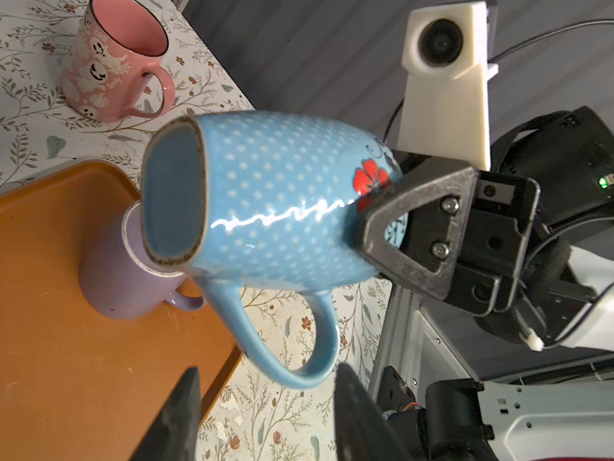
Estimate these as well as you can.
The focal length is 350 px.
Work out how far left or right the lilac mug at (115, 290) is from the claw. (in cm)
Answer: Left 12.8 cm
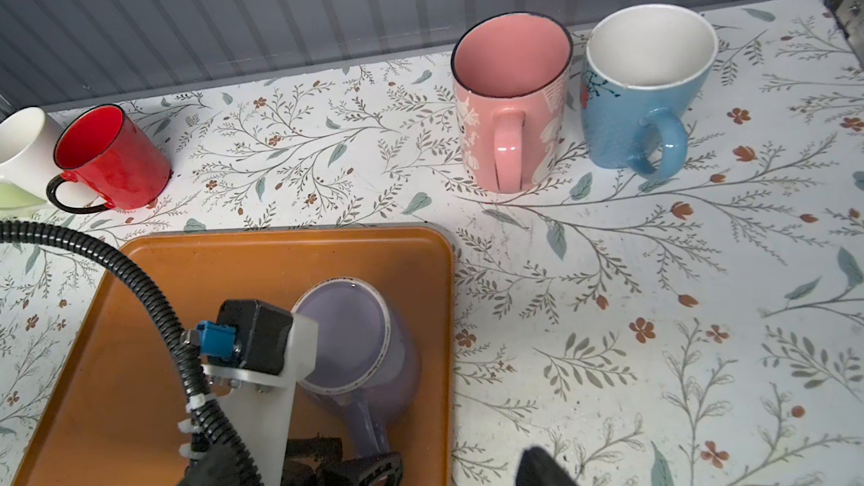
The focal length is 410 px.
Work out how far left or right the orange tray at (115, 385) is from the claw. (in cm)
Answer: Left 24.5 cm
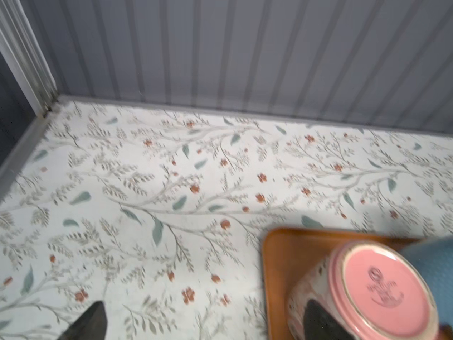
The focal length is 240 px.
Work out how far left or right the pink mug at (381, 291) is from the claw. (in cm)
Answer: Right 14.9 cm
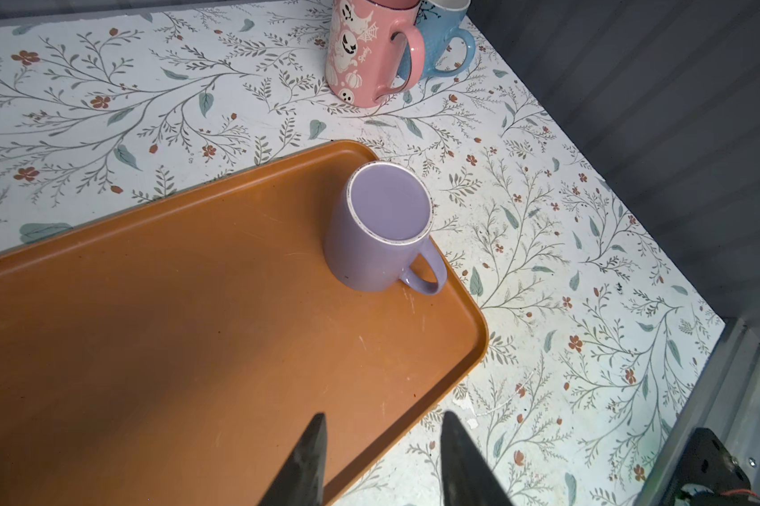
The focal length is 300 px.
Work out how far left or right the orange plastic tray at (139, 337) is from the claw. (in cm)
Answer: Left 18.4 cm
